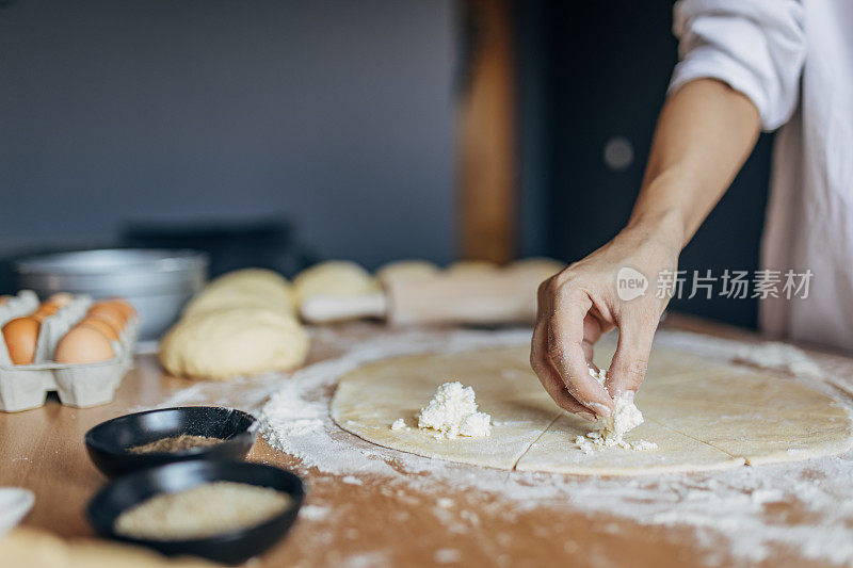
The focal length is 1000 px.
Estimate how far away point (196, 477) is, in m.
0.567
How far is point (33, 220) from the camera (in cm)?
160.2
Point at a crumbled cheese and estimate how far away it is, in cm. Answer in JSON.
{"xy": [614, 425], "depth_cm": 68.9}
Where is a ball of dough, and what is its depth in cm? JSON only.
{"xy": [234, 343], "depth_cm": 89.2}
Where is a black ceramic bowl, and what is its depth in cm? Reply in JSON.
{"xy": [187, 481], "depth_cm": 56.5}
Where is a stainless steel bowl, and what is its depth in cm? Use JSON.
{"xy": [122, 278], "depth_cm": 98.2}
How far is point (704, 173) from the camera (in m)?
0.857
